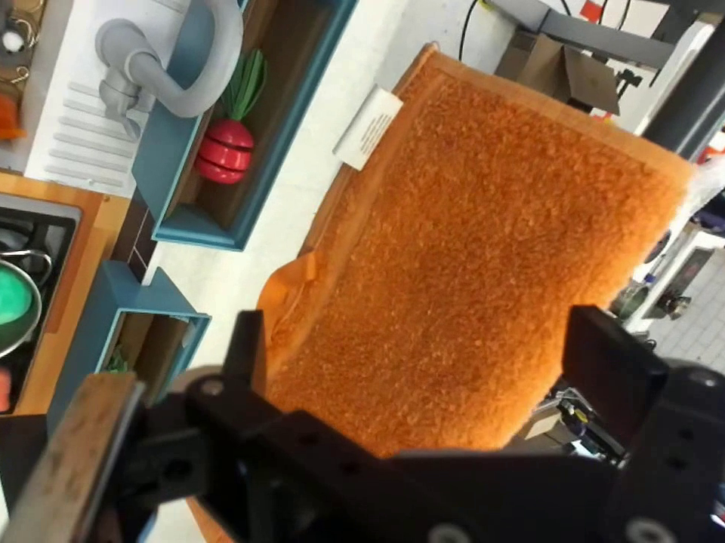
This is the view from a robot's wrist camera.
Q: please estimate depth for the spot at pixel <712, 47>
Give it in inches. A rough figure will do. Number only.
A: 9
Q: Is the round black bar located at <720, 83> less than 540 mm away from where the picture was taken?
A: Yes
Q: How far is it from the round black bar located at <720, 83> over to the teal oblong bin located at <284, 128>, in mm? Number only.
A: 373
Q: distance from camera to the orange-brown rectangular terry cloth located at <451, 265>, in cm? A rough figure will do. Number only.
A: 26
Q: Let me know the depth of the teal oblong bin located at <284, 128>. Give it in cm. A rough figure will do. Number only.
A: 52
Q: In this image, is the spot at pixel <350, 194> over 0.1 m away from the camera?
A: Yes
